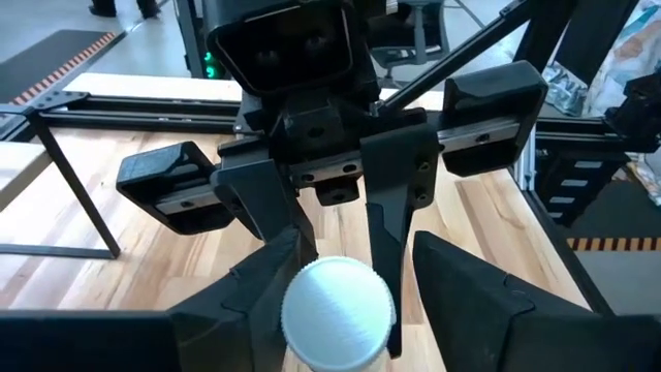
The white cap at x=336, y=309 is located 0.033 m from the end effector's fingertips.
